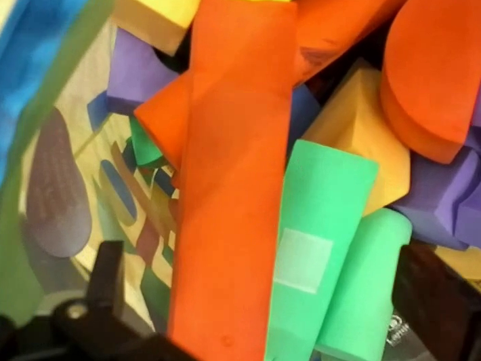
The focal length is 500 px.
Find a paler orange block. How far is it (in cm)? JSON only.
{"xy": [362, 136], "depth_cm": 22.2}
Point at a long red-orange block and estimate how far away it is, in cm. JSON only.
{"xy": [234, 179], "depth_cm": 18.5}
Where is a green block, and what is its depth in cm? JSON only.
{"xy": [321, 234], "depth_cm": 21.8}
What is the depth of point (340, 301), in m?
0.235
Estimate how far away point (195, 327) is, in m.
0.188
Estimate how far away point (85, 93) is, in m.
0.245
